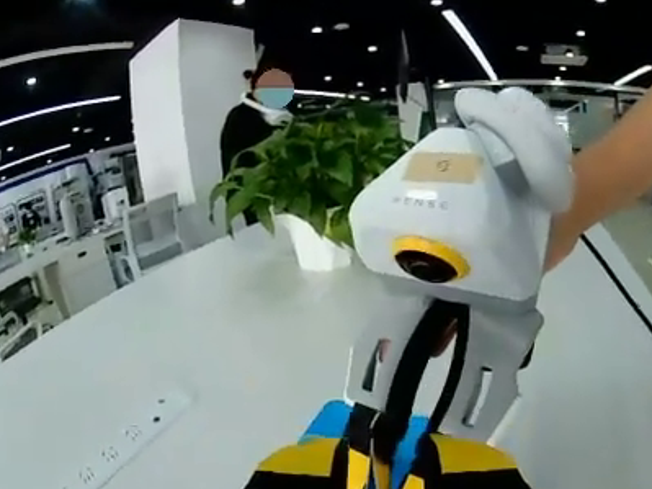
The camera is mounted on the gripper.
1. Which object, pixel (241, 71) or pixel (458, 252), has more distance to the camera?
pixel (241, 71)
2. How far from the camera would you say pixel (185, 79) is? Roughly is fine.
approx. 2.72 meters
3. Give me the depth of the potted plant located at (317, 175). Roughly is fine.
approx. 0.58 meters
4. Which of these is closer to the viewer: pixel (291, 134) or pixel (293, 406)?
pixel (293, 406)
5. Need to know the nearer one: pixel (605, 87) or pixel (139, 457).
pixel (139, 457)
6. I need the actual distance from pixel (291, 134) to the potted plant located at (317, 175), not the on-screen one. Roughly is fine.
approx. 0.13 meters
